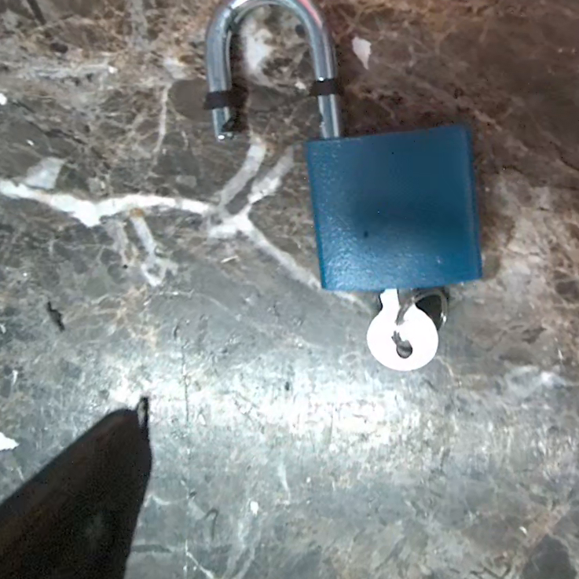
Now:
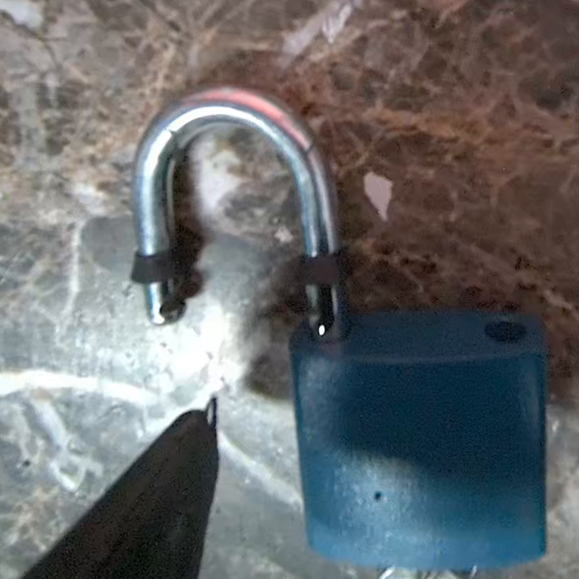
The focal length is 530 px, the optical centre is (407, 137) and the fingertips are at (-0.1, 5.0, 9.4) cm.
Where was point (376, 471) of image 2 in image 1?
[364, 217]
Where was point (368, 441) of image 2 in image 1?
[358, 196]
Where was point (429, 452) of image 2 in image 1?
[398, 201]
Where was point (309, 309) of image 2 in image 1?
[319, 121]
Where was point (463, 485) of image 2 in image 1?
[422, 223]
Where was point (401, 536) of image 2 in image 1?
[382, 261]
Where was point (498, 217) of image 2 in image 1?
[440, 61]
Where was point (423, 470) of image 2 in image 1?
[395, 214]
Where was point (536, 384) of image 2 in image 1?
[467, 148]
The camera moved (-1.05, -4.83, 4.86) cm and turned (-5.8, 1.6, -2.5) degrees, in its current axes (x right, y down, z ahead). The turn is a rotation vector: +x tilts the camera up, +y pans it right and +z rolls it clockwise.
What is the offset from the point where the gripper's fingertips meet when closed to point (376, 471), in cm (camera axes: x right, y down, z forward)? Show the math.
Same point in image 1: (364, 217)
Lens distortion: small
Without the rotation = (364, 217) rotated by (5.8, -1.6, 2.5) degrees = (347, 161)
Disparity in y = 161 − 471 = -310 px
Pixels from centre = 161 − 137 = 24 px
Depth = (focal length × move down − pixels from centre × move ahead) / disparity = (530 × (-4.83) − 24 × 4.86) / (-310) = (-2559.9 − 116.64) / (-310) = -2676.54 / (-310) = 8.6 cm
Right of the camera ≈ -0.5 cm
Down from the camera ≈ 5.1 cm
Offset = (right, down, depth) − fingertips = (-0.5, 5.1, 8.6) − (-0.1, 5.0, 9.4) = (-0.4, 0.1, -0.8) cm
Between the fingers? yes
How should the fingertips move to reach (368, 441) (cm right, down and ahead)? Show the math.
Same point in image 1: (358, 196)
Lens distortion: small
Without the rotation = (358, 196) rotated by (5.8, -1.6, 2.5) degrees = (342, 140)
Disparity in y = 140 − 441 = -301 px
Pixels from centre = 140 − 137 = 3 px
Depth = (focal length × move down − pixels from centre × move ahead) / disparity = (530 × (-4.83) − 3 × 4.86) / (-301) = (-2559.9 − 14.58) / (-301) = -2574.48 / (-301) = 8.6 cm
Right of the camera ≈ -0.6 cm
Down from the camera ≈ 4.6 cm
Offset = (right, down, depth) − fingertips = (-0.6, 4.6, 8.6) − (-0.1, 5.0, 9.4) = (-0.5, -0.4, -0.8) cm
Between the fingers? yes
